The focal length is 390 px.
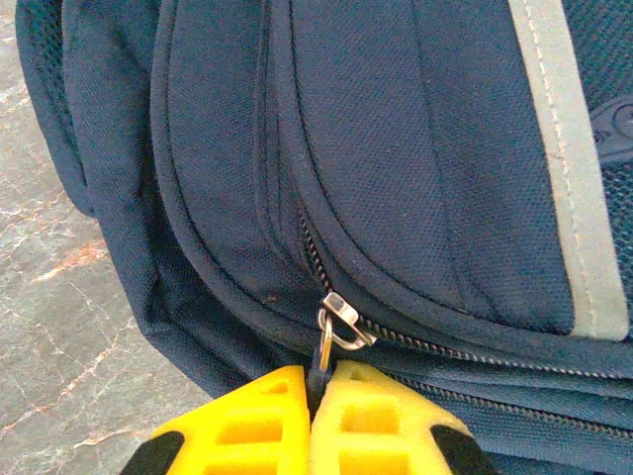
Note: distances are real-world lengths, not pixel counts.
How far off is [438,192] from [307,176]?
0.03 m

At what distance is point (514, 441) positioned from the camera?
3.75 inches

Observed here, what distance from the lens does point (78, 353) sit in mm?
178

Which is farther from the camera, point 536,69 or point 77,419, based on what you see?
point 77,419

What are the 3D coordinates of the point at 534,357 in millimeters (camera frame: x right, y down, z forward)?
(44, 23, 76)

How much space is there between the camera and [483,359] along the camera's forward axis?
0.08m

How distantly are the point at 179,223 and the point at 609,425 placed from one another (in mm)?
115

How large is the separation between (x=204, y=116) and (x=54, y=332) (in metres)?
0.14

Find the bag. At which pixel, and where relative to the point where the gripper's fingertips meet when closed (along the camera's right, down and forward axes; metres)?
[396,148], offset (0.016, -0.053, -0.014)

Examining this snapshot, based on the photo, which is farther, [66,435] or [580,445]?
[66,435]

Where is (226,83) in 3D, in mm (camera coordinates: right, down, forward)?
(-21, -38, 96)

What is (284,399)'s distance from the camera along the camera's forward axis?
2.87 inches

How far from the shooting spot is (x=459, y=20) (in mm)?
75

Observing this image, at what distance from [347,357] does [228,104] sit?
0.07 m

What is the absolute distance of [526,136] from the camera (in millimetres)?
71

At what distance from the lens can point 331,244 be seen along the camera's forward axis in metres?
0.08

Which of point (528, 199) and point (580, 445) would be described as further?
point (580, 445)

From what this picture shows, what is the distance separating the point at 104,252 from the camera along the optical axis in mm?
190
